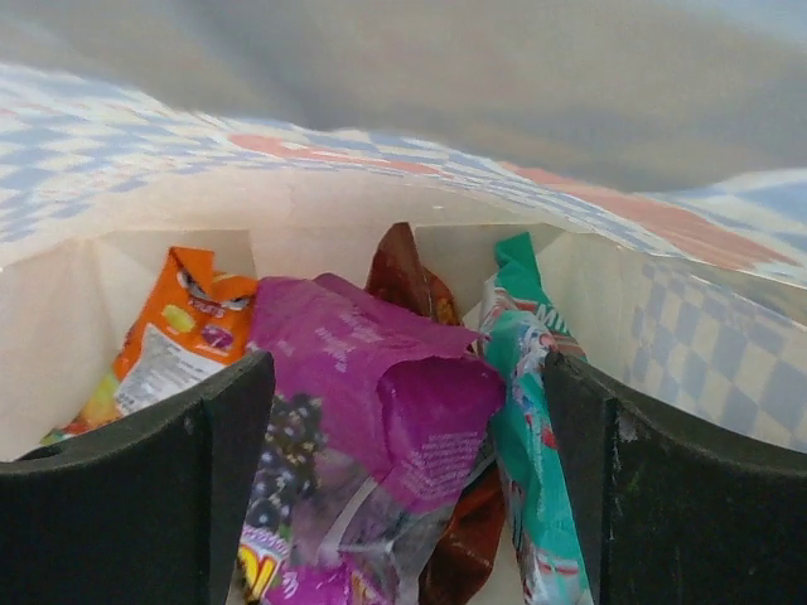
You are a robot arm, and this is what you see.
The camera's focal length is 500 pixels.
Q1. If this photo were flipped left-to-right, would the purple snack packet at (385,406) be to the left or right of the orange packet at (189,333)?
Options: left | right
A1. left

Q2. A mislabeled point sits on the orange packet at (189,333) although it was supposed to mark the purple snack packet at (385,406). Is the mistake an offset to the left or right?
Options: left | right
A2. left

